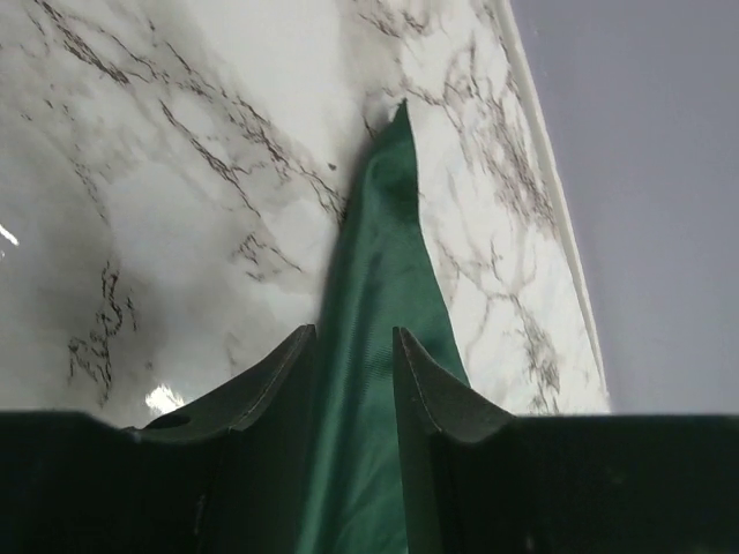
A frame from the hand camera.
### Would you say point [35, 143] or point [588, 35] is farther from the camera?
point [588, 35]

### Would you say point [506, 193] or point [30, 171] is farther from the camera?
point [506, 193]

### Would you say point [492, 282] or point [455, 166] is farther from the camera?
point [492, 282]

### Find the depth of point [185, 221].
15 cm

